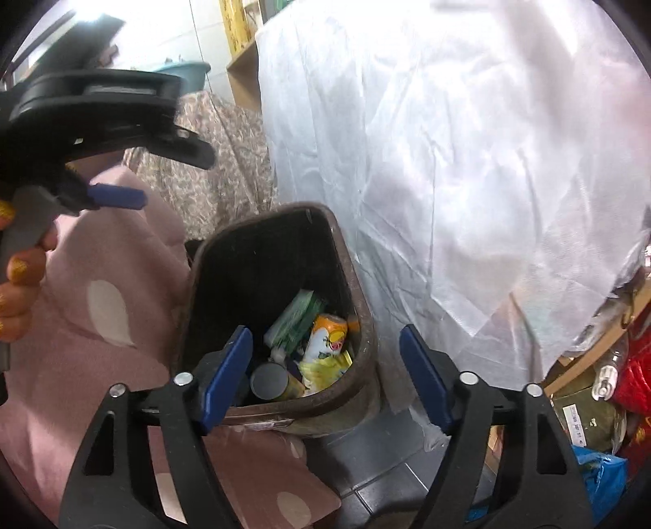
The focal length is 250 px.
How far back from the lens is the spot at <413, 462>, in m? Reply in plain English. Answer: The spot at <413, 462> appears at a camera distance of 0.451m.
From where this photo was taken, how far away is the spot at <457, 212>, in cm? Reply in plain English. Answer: From the lens, the spot at <457, 212> is about 16.9cm away.
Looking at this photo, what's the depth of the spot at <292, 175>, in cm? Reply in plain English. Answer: From the viewpoint of this photo, the spot at <292, 175> is 54.0cm away.
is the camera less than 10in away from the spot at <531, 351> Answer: yes
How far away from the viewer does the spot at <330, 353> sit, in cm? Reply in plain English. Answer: From where the picture was taken, the spot at <330, 353> is about 41.2cm away.
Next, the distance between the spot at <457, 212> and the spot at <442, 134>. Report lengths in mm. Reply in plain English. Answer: Measured point to point, the spot at <457, 212> and the spot at <442, 134> are 63mm apart.
